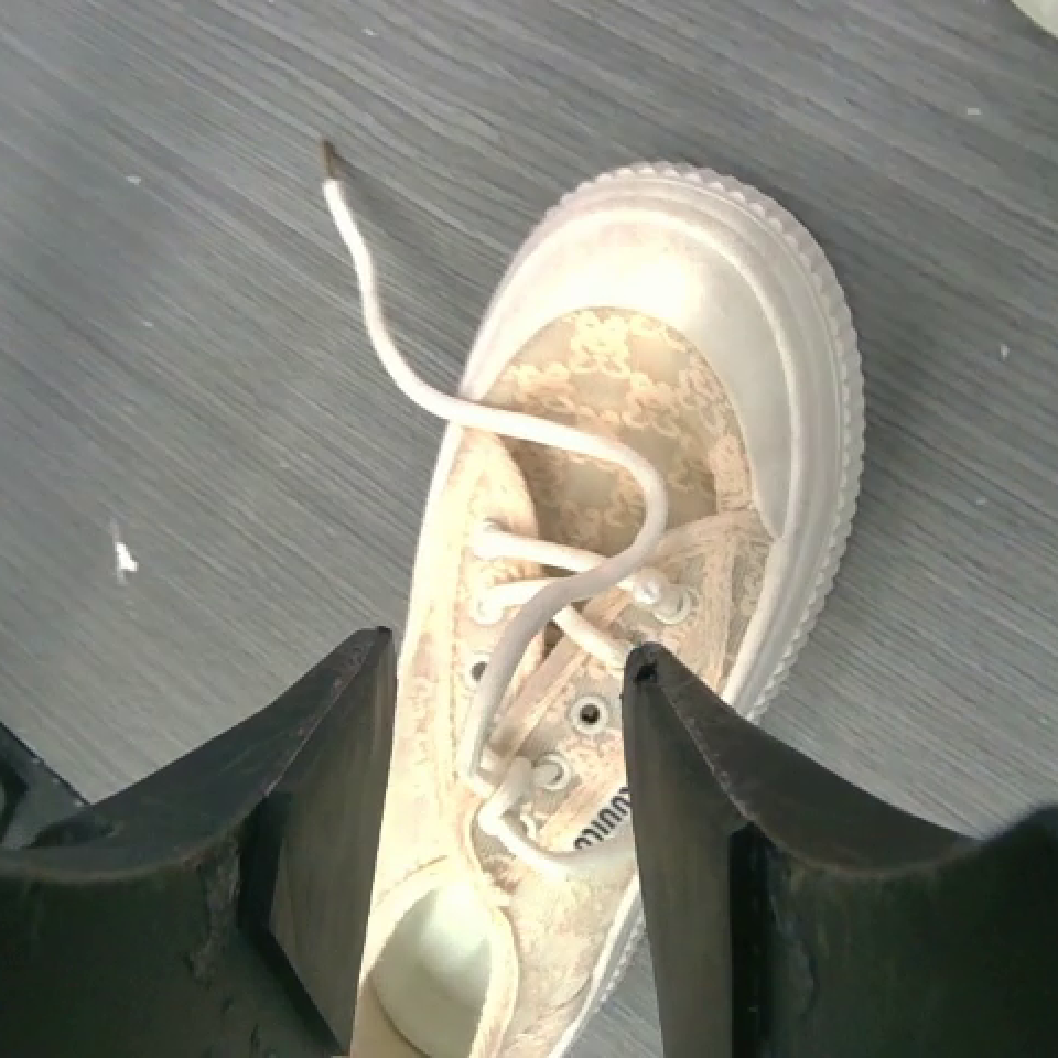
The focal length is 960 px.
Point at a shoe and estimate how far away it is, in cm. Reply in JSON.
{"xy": [649, 413], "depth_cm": 20.7}
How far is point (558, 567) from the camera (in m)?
0.220
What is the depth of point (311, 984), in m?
0.091
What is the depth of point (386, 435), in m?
0.286
